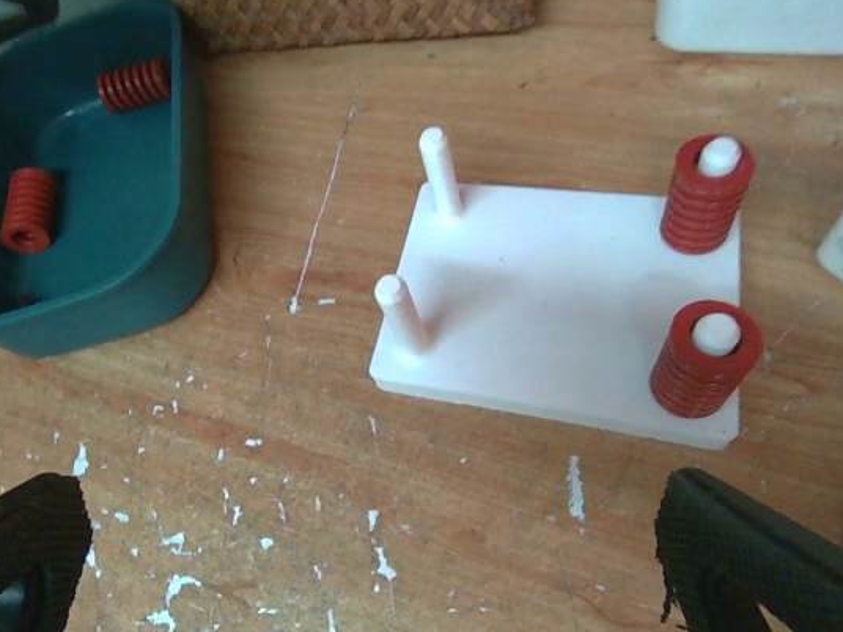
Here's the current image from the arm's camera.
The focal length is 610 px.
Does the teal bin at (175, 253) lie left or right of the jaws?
Left, I think.
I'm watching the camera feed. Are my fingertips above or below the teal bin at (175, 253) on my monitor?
In the image, the fingertips are below the teal bin at (175, 253).
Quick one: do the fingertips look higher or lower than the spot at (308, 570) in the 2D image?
In the 2D image, the fingertips appear higher than the spot at (308, 570).
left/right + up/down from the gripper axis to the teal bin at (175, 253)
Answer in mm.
The gripper should go 106 mm left and 56 mm down.
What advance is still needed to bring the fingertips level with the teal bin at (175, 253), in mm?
223 mm forward.
